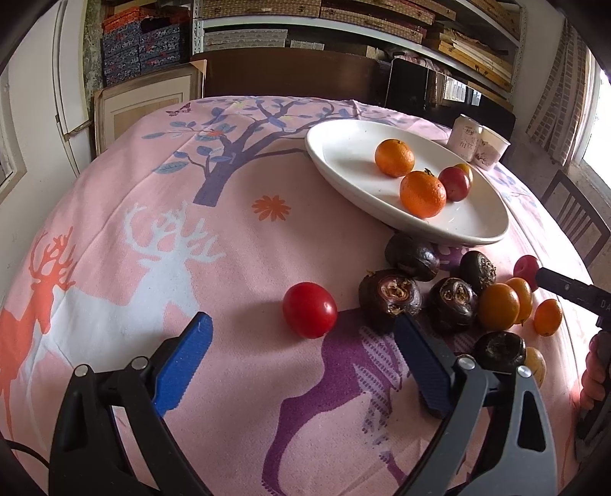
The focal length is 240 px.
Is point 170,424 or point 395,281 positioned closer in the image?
point 170,424

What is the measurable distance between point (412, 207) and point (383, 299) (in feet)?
0.35

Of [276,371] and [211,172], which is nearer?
[276,371]

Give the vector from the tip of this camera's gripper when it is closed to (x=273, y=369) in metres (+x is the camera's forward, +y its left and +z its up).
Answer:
(-0.017, 0.015, -0.029)

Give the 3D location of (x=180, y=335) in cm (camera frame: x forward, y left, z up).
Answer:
(8.6, 5.2, -3.6)

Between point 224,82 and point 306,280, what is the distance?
1.12 metres

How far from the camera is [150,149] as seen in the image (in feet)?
0.84

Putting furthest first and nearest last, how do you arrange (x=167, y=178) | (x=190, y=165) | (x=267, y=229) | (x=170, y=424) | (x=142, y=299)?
1. (x=190, y=165)
2. (x=167, y=178)
3. (x=267, y=229)
4. (x=142, y=299)
5. (x=170, y=424)

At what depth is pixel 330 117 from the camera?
0.39 metres

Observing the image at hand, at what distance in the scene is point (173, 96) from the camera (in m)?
0.78

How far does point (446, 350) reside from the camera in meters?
0.07

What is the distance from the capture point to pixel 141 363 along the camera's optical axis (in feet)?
0.21

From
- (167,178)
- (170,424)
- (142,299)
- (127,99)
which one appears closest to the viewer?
(170,424)

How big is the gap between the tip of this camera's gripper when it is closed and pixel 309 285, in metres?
0.02

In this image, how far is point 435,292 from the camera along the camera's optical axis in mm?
138

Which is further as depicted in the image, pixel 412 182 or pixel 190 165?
pixel 190 165

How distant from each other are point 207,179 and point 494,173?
0.54 metres

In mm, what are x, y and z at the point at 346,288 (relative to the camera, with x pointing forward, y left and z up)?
(153, -30, -25)

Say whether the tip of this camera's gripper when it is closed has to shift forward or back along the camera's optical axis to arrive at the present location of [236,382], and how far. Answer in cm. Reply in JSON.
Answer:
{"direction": "back", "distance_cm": 2.4}

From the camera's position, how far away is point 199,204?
192 millimetres

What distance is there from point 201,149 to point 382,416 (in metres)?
0.33

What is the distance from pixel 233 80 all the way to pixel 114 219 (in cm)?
103.2

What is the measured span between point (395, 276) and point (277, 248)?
0.08 meters

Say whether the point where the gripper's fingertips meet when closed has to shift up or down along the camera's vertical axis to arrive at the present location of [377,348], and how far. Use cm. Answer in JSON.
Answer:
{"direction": "down", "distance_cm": 2.4}

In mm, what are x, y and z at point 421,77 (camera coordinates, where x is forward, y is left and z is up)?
(786, -568, 833)

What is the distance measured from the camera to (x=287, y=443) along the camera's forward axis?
0.285ft

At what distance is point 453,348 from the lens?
12.6 cm
